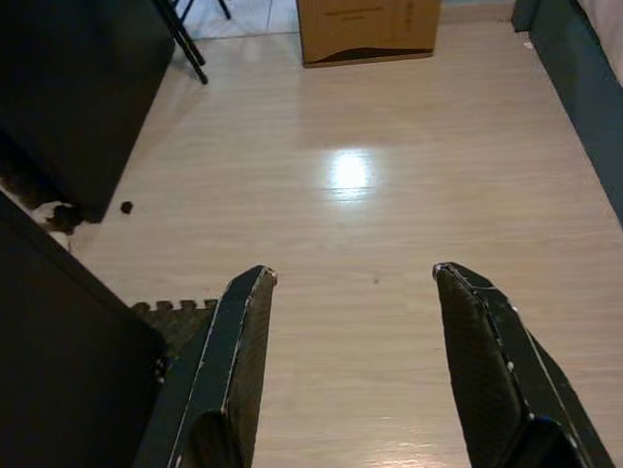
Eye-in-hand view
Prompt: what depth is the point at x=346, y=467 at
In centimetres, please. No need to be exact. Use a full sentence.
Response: The point at x=346, y=467 lies at roughly 77 centimetres from the camera.

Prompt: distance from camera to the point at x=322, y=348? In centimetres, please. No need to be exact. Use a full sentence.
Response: Along the camera's viewing axis, the point at x=322, y=348 is 89 centimetres out.

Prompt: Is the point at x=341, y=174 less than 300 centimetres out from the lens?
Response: Yes.

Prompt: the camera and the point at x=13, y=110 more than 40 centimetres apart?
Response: Yes.

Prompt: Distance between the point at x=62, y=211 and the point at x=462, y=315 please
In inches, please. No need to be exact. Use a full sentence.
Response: As the crow flies, the point at x=62, y=211 to the point at x=462, y=315 is 47 inches.

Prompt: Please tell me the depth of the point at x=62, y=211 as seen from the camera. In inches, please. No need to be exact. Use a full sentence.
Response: Measured from the camera, the point at x=62, y=211 is 43 inches away.

